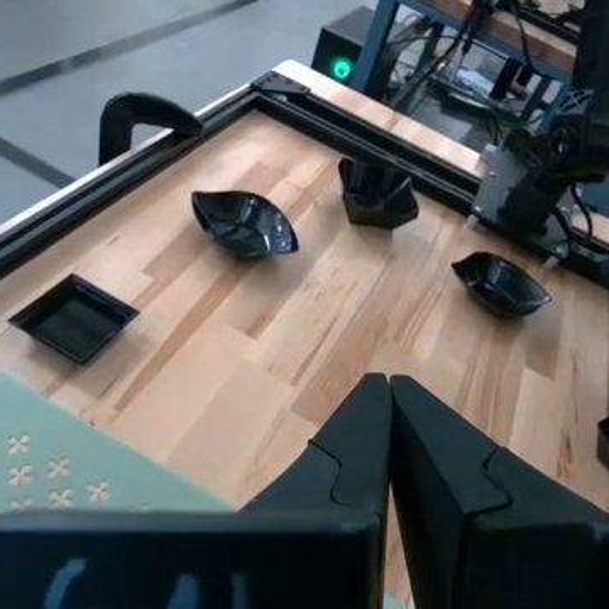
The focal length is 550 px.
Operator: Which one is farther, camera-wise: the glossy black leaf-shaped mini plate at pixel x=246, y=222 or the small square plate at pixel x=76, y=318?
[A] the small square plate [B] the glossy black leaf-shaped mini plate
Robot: B
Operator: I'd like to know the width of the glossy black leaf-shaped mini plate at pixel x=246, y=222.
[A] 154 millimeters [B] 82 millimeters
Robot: B
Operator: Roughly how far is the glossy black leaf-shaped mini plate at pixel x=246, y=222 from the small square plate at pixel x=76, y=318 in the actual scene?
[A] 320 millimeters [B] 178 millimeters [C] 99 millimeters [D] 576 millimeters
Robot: B
